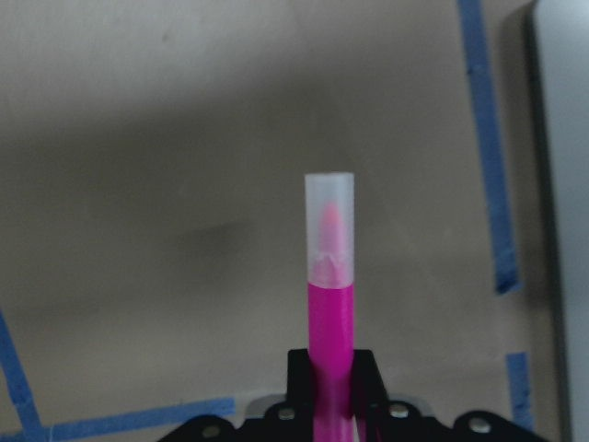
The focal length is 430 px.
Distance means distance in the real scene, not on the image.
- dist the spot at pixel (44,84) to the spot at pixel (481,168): 19 cm.
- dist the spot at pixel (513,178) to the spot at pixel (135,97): 17 cm.
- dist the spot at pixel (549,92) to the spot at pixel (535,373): 13 cm.
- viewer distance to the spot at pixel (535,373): 21 cm.
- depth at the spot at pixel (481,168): 19 cm.
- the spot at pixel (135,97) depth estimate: 18 cm.
